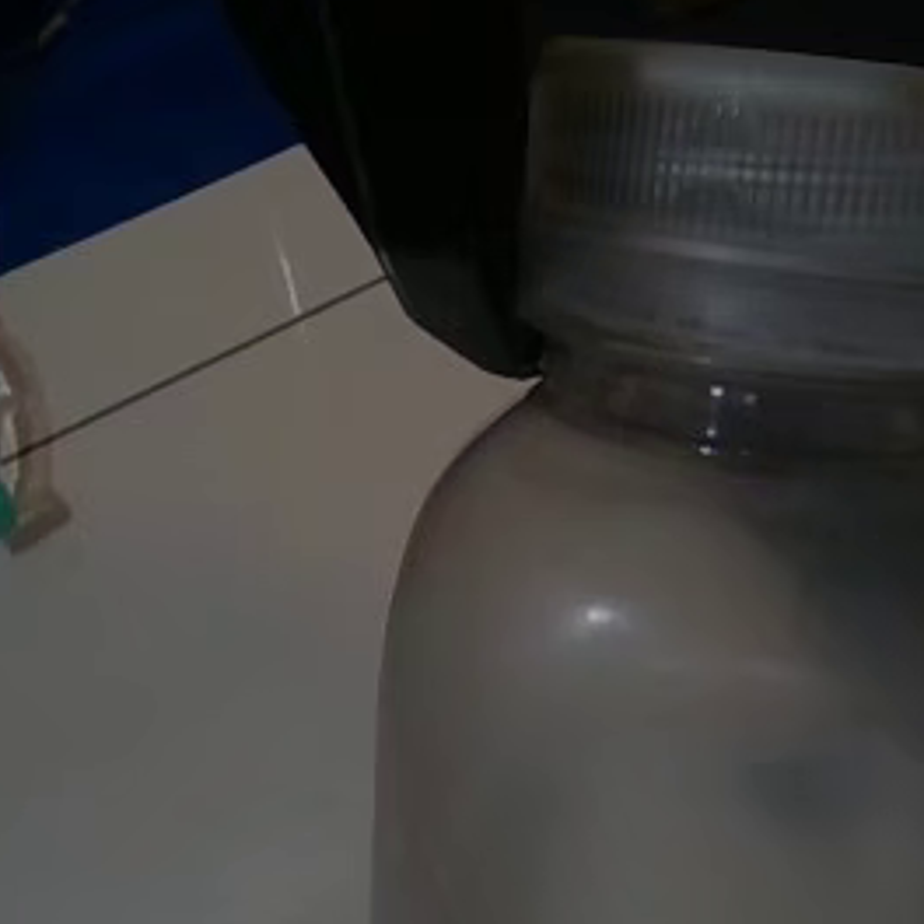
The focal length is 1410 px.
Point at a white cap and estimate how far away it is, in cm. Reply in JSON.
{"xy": [750, 211], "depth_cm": 7.9}
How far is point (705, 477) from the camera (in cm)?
8.7
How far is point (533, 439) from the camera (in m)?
0.096
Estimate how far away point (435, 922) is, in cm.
10.9
